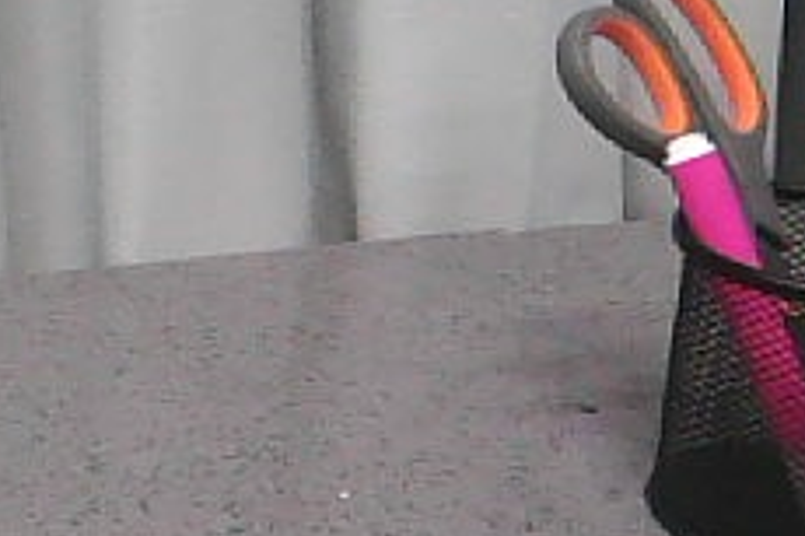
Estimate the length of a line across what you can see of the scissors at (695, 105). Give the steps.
Physical span ≈ 4.2 cm
Edge pixels: (645, 156), (746, 54)
Apparent span = √((746 - 645)² + (156 - 54)²) = 144 px
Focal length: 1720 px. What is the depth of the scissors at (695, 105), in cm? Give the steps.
Distance from the camera = focal length × physical span / apparent span = 1720 × 4.2 / 144 = 50.2 cm
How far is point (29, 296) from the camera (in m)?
0.69
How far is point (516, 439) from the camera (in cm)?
59.4
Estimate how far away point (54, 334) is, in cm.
66.1
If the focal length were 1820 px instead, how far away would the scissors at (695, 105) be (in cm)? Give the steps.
Distance from the camera = focal length × physical span / apparent span = 1820 × 4.2 / 144 = 53.1 cm
